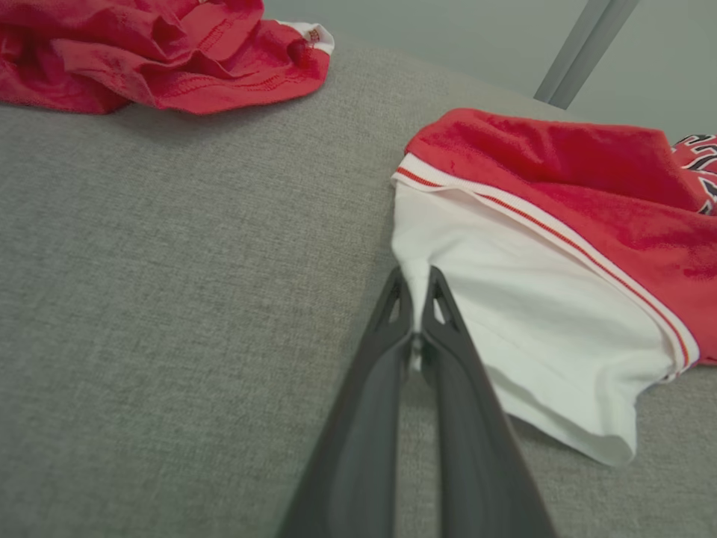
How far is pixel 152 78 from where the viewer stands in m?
0.157

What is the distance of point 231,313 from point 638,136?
202mm

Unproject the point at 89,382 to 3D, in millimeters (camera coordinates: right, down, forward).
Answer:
(-78, 33, 114)

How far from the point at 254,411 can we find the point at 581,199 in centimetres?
18.3

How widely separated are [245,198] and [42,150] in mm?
84

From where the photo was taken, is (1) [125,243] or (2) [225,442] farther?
(1) [125,243]

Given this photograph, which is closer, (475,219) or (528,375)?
(528,375)

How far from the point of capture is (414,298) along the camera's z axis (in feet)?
0.291

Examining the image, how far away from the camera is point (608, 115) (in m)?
0.593

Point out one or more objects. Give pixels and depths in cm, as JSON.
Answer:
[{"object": "garment", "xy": [566, 298], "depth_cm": 14.4}]

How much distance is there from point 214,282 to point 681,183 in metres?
0.221

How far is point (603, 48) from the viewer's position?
0.519 metres

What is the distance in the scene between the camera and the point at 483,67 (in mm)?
572

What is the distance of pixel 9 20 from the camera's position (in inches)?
6.21

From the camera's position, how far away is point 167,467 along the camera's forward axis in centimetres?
10.7

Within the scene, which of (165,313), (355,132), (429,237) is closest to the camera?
(165,313)

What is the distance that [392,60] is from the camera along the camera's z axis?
0.294 m

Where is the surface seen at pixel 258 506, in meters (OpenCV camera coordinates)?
(-0.027, 0.066, 0.105)
